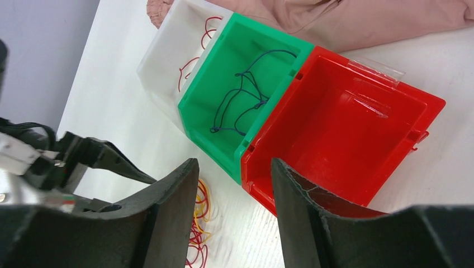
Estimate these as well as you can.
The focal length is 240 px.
Question: Given a maximum fingertip travel of 310 millimetres, is the red bin seen at x=349, y=120 out of reach of the gripper? (Y/N)
Answer: N

Question: Which way, left or right, should the red bin seen at x=349, y=120 be dragged across the image to reach the white bin seen at x=175, y=47?
Answer: left

Question: To head to the red bin seen at x=349, y=120, should the white bin seen at x=175, y=47 move down or up in the image?
Answer: down

